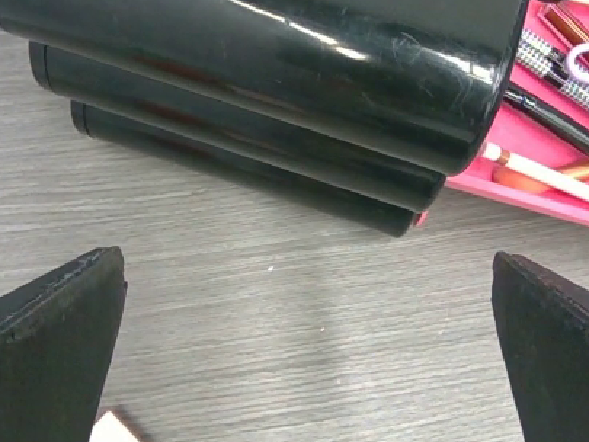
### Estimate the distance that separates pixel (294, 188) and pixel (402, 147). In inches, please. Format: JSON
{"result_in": 5}

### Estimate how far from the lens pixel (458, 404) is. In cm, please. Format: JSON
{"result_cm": 35}

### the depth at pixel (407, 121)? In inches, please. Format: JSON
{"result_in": 8}

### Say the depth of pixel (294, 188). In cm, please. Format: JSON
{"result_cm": 34}

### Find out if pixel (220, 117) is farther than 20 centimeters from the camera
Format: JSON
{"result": true}

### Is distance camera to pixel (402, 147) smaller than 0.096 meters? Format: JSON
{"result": false}

